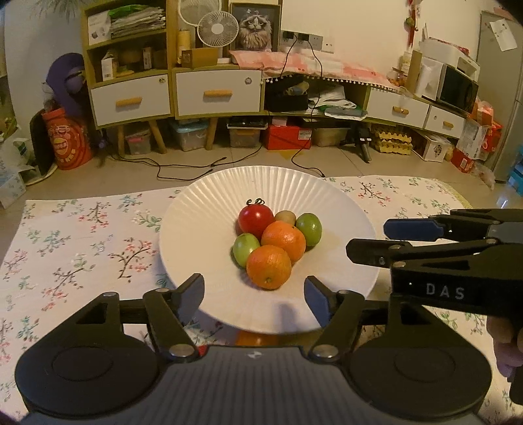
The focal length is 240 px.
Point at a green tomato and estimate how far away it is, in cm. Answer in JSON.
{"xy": [307, 223], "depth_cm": 23.7}
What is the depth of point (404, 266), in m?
0.096
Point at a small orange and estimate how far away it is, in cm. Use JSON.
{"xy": [269, 266], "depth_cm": 18.8}
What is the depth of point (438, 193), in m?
0.355
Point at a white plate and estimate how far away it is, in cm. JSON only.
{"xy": [198, 223], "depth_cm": 24.0}
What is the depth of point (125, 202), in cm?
29.6
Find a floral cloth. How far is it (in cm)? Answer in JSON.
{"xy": [71, 251], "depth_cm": 23.0}
